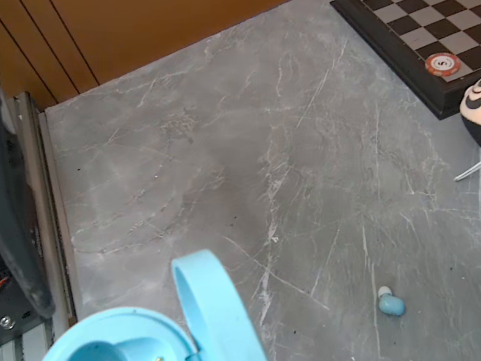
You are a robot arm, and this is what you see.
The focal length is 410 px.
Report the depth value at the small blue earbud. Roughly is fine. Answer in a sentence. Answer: The depth is 355mm.
